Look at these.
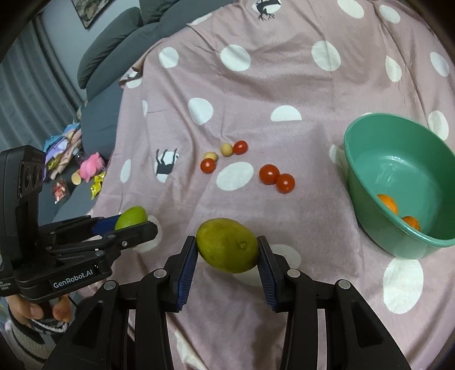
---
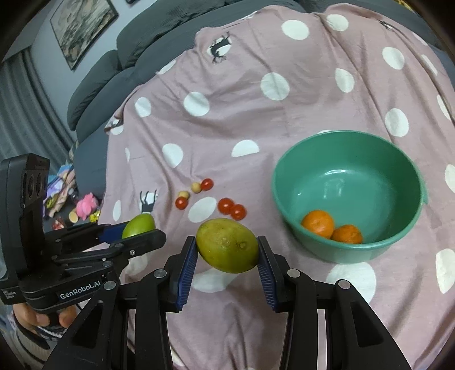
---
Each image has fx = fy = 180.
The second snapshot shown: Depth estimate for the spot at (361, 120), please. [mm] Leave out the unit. 303
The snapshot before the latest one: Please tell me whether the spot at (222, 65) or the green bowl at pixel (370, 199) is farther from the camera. spot at (222, 65)
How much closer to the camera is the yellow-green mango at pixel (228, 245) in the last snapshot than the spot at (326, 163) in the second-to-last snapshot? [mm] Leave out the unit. 111
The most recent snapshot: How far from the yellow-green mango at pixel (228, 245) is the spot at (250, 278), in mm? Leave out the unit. 106
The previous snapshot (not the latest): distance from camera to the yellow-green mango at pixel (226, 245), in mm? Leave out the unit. 102
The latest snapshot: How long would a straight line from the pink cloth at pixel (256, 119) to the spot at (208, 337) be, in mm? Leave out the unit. 442
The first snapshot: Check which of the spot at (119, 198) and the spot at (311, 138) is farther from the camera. spot at (119, 198)
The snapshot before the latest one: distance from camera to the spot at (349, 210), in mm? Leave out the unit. 151
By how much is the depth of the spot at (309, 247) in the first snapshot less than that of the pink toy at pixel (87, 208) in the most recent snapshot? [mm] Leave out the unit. 489
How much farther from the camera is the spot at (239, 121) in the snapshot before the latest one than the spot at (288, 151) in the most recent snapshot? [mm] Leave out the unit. 115
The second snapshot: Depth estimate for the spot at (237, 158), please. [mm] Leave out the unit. 401
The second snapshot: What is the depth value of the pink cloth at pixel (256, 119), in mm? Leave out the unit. 400
